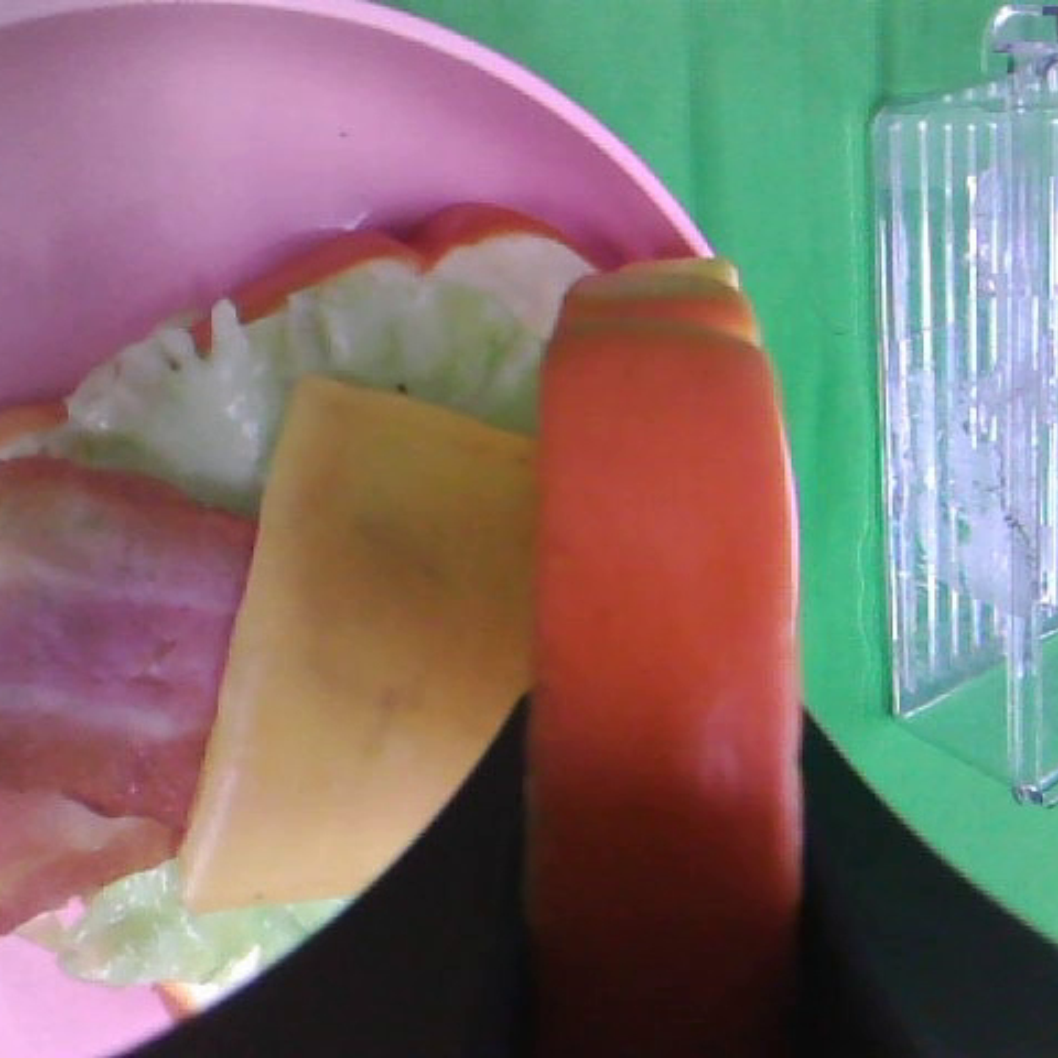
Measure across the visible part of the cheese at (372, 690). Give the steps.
Real size ≈ 7.8 cm
Opposite edges: (325, 897), (438, 409)
Size in pixels = sqrt((438 - 325)^2 + (897 - 409)^2) = 501 px
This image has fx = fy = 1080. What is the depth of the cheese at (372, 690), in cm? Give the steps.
Distance from the camera = focal length * real size / size in pixels = 1080 * 7.8 / 501 = 16.8 cm
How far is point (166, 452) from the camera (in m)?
0.153
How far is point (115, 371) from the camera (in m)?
0.150
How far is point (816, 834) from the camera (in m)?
0.086
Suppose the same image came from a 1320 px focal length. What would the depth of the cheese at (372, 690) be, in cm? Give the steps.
Distance from the camera = focal length * real size / size in pixels = 1320 * 7.8 / 501 = 20.6 cm
